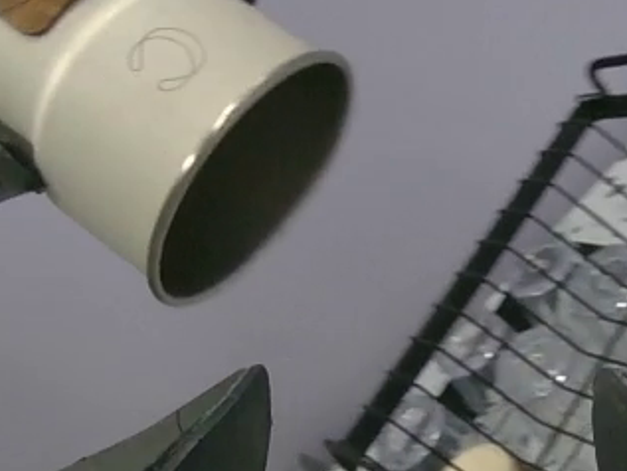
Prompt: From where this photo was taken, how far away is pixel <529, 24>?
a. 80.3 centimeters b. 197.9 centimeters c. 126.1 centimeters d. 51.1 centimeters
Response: a.

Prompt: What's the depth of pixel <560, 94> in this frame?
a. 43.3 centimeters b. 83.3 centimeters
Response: b.

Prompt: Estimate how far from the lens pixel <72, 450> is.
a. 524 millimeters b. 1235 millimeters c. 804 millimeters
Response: c.

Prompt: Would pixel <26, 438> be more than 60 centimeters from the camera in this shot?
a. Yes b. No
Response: a.

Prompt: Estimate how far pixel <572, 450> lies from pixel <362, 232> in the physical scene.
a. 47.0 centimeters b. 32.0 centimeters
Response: b.

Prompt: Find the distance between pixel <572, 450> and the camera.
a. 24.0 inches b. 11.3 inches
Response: a.

